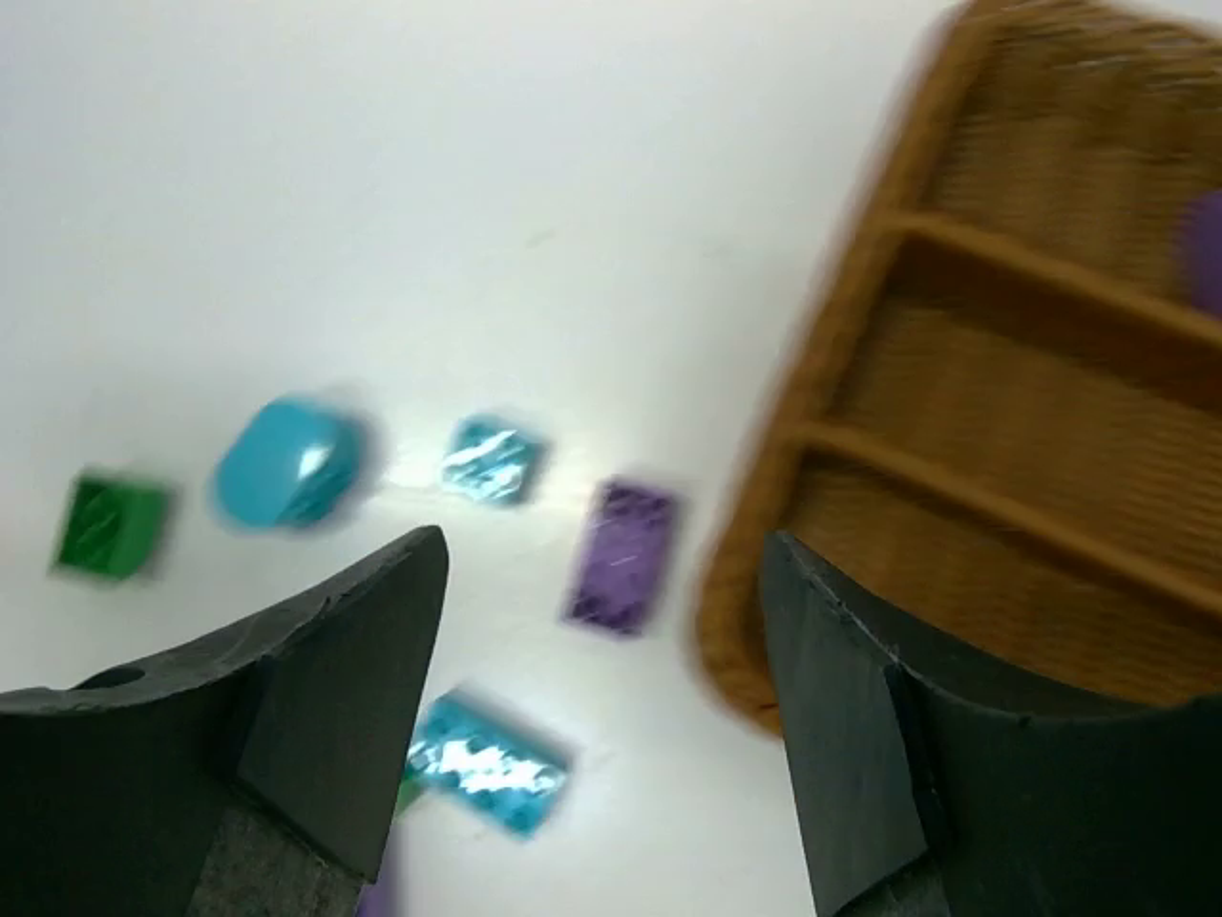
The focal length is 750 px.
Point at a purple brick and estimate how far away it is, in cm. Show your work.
Pixel: (621, 554)
Edge pixels: (604, 629), (646, 484)
Apparent size = sqrt((646 - 604)**2 + (629 - 484)**2) = 151 px
True size ~ 6.2 cm
Distance from the camera = focal length * true size / apparent size = 750 * 6.2 / 151 = 30.8 cm
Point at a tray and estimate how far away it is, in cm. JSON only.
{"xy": [993, 440], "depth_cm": 31.1}
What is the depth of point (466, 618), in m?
0.332
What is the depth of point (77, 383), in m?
0.361
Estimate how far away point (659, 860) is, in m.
0.314
